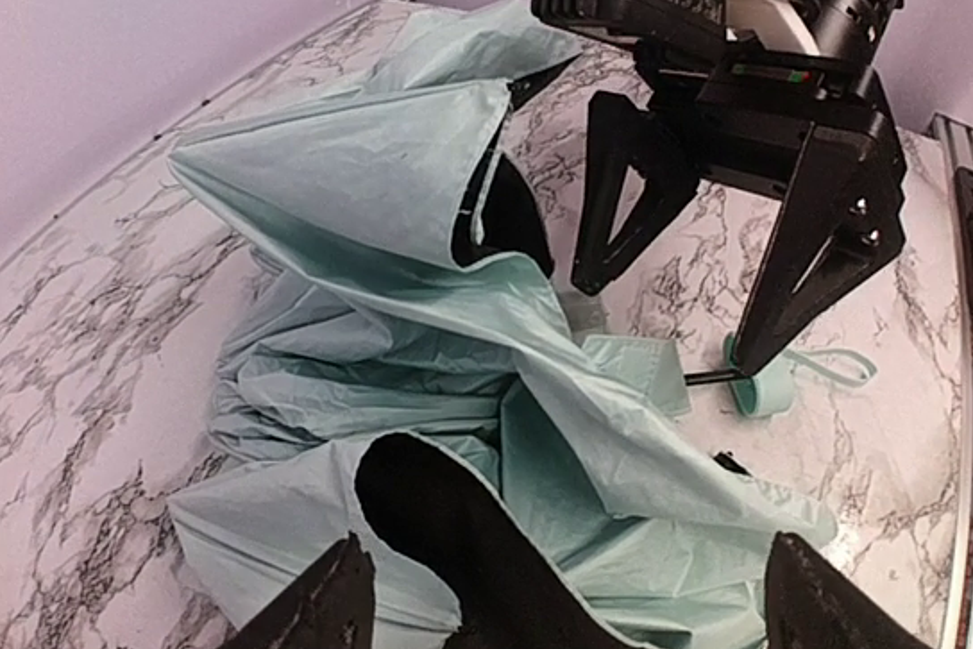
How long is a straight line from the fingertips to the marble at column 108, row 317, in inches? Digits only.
15.9
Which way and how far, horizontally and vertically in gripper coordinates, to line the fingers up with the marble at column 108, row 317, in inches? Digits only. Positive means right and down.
[-12.6, 3.6]
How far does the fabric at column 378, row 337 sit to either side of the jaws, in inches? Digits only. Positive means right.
-3.0
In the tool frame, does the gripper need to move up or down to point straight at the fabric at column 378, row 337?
down
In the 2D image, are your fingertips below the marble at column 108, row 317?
yes
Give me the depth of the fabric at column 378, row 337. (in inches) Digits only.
9.3
